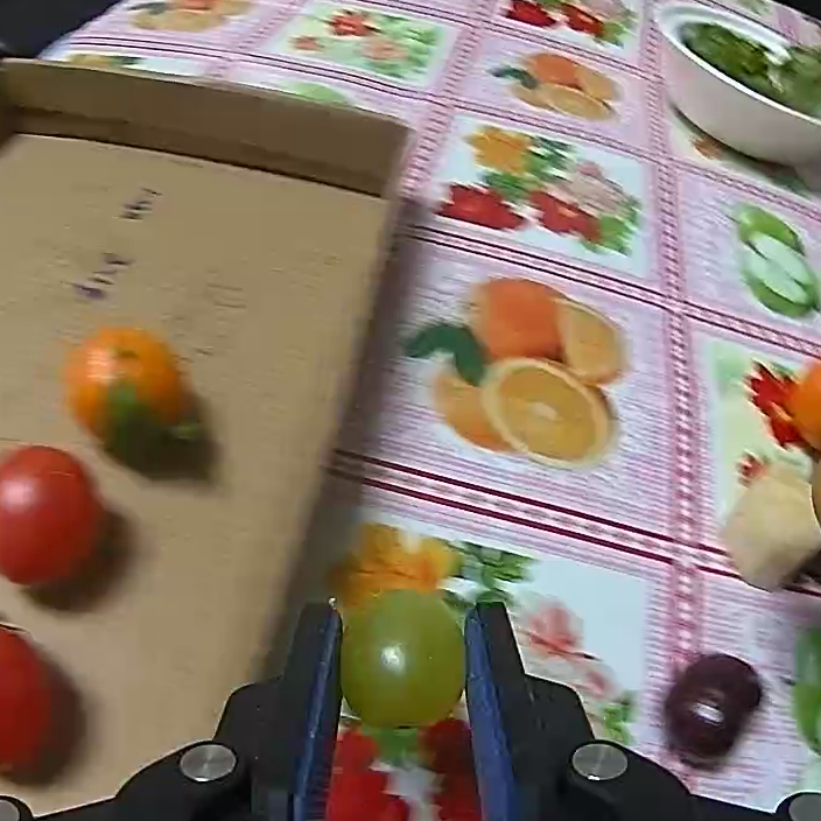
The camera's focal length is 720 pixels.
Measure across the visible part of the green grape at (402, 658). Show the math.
True size ≈ 2.6 cm
Edges: (402, 589), (402, 727)
Size in pixels = 727 - 589 = 138 px
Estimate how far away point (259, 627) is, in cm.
14.3
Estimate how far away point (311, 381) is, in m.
0.229
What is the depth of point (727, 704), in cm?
16.1
